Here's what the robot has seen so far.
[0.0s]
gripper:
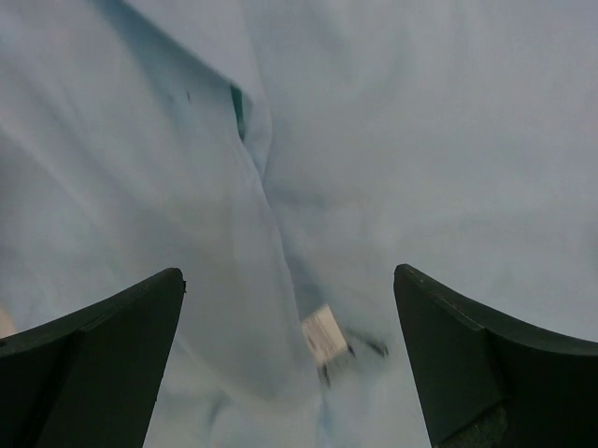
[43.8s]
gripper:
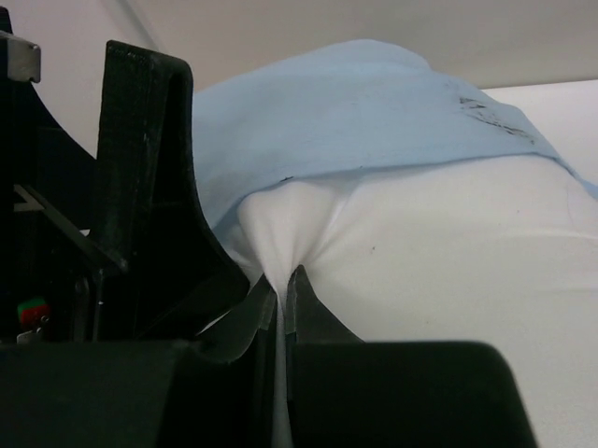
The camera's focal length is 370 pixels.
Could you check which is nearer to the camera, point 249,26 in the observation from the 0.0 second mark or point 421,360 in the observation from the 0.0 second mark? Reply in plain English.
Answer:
Looking at point 249,26 in the observation from the 0.0 second mark and point 421,360 in the observation from the 0.0 second mark, the camera sits closer to point 421,360 in the observation from the 0.0 second mark.
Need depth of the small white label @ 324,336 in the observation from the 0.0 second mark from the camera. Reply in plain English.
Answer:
The camera depth at the small white label @ 324,336 in the observation from the 0.0 second mark is 25.8 cm.
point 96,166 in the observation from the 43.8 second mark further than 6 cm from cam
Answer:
yes
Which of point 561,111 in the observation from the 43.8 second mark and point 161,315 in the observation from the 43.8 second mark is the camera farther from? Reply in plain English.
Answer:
Of point 561,111 in the observation from the 43.8 second mark and point 161,315 in the observation from the 43.8 second mark, the one sitting further away is point 561,111 in the observation from the 43.8 second mark.
